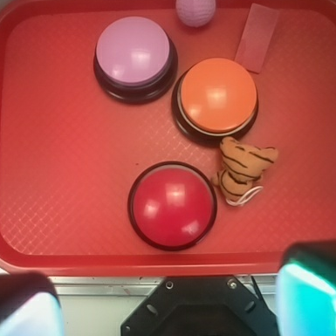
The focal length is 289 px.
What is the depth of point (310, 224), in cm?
30.9
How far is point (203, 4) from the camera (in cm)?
28.5
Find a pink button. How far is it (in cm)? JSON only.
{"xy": [135, 53], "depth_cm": 28.6}
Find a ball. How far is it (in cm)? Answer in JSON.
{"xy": [194, 5], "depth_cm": 28.4}
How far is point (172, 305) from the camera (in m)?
0.285
